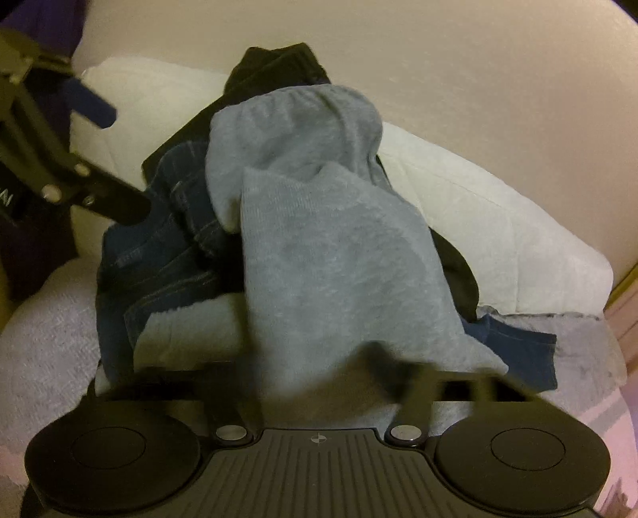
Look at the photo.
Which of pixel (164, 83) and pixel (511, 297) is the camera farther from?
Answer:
Pixel (511, 297)
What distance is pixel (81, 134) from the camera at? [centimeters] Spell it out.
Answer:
Twenty-nine centimetres
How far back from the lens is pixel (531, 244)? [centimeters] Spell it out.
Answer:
Forty-one centimetres
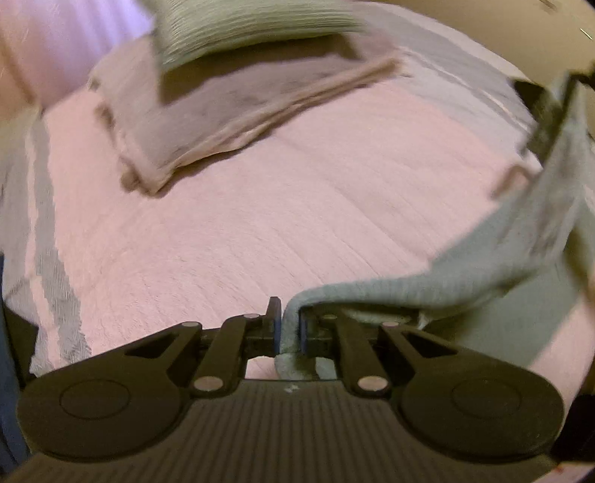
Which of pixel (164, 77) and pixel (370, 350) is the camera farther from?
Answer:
Pixel (164, 77)
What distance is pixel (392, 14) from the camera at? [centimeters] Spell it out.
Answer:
Ninety-two centimetres
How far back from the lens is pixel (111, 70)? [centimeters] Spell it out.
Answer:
Forty centimetres
